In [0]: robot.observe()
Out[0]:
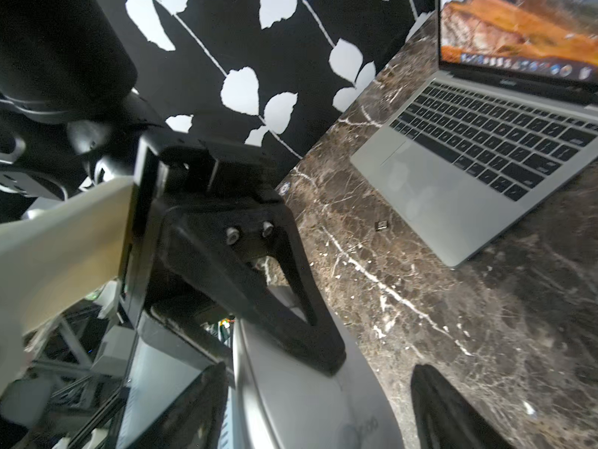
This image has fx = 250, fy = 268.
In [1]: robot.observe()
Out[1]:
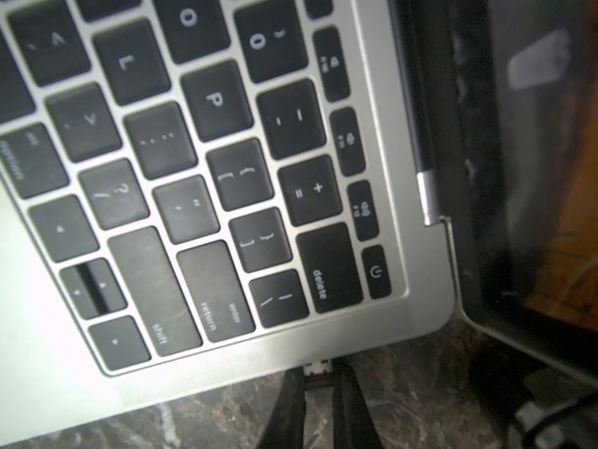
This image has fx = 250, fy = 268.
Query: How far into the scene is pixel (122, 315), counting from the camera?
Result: approx. 83 millimetres
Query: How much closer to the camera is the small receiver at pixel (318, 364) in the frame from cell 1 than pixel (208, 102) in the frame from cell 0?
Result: 514 millimetres
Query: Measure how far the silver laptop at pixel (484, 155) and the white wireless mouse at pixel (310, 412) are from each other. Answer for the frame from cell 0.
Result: approx. 350 millimetres
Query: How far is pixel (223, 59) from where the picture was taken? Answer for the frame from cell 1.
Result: approx. 67 millimetres
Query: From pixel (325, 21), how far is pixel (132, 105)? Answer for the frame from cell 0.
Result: approx. 581 millimetres
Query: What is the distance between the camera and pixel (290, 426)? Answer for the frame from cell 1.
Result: approx. 62 millimetres
